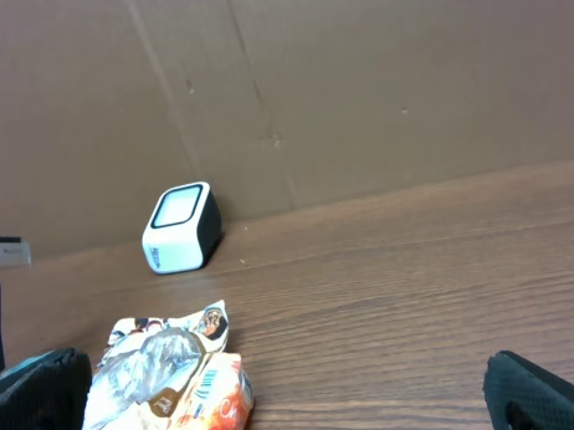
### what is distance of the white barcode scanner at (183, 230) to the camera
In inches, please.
I'd estimate 22.0 in.

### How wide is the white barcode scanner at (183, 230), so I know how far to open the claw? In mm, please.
I'd say 115 mm.

